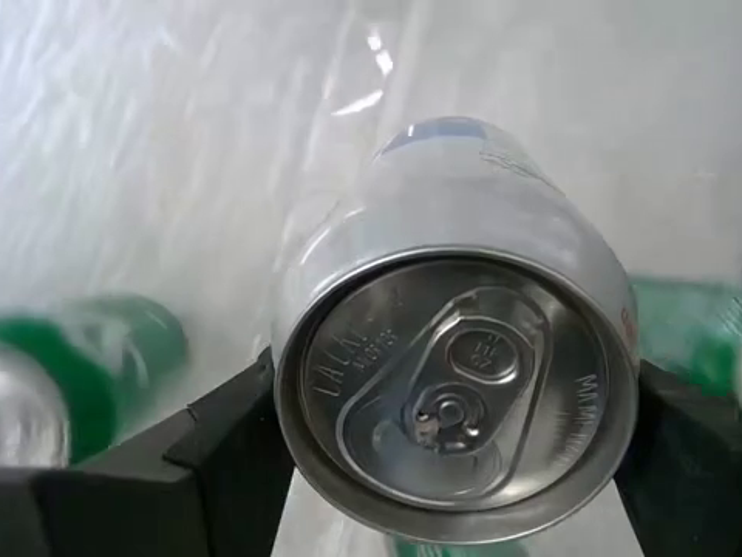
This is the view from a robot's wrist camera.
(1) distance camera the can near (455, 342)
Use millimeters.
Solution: 77 mm
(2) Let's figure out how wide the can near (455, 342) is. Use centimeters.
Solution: 6.4 cm
